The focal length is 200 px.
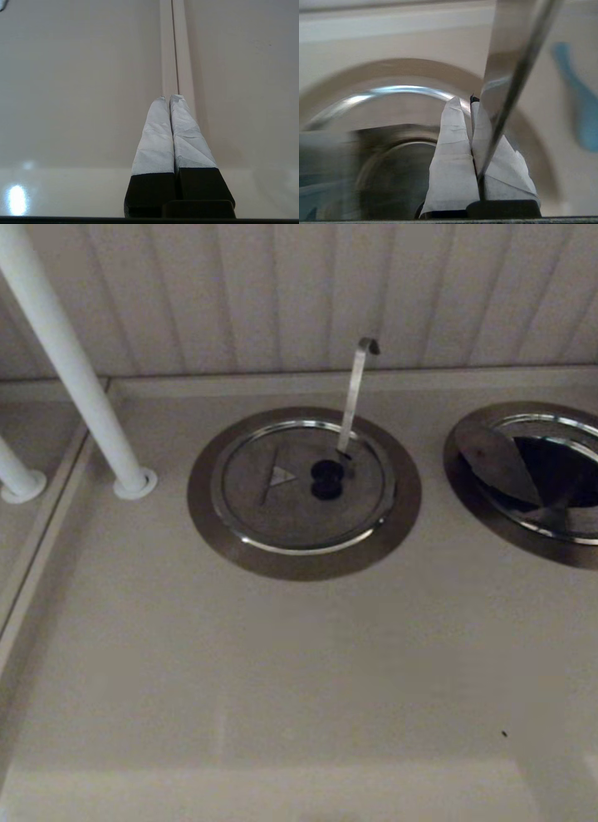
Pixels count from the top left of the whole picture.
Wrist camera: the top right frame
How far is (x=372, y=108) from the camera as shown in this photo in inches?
8.55

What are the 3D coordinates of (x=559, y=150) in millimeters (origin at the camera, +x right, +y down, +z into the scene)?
(126, 44, 225)

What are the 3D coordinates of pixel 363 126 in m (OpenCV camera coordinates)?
(-0.088, 0.015, 0.209)

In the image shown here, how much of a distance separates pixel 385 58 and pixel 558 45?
0.757 feet

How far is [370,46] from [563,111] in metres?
0.247

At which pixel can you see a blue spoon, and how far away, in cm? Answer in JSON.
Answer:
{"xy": [590, 124], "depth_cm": 23.8}

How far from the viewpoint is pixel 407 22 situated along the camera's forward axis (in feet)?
0.808

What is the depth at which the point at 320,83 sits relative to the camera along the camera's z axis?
219 mm

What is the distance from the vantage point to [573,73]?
0.852 feet

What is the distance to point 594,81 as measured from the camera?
0.848ft

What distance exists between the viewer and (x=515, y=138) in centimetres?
22.3

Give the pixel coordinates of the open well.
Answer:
(391,174)

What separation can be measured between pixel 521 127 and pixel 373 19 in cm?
21.3

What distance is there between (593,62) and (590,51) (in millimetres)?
18

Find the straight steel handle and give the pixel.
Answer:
[500, 62]

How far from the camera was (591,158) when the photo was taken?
0.225 meters

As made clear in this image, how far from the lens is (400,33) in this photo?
0.833ft
